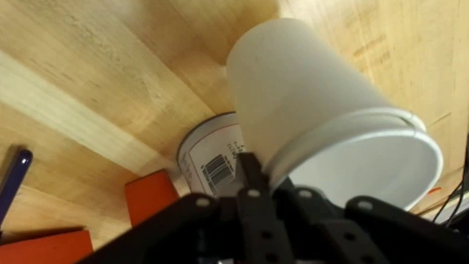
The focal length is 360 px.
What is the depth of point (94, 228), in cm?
31.3
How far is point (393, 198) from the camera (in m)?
0.18
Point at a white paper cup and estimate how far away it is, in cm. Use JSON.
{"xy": [307, 81], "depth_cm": 16.1}
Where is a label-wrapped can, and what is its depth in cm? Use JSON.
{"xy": [207, 154], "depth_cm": 24.6}
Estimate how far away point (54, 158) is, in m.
0.24
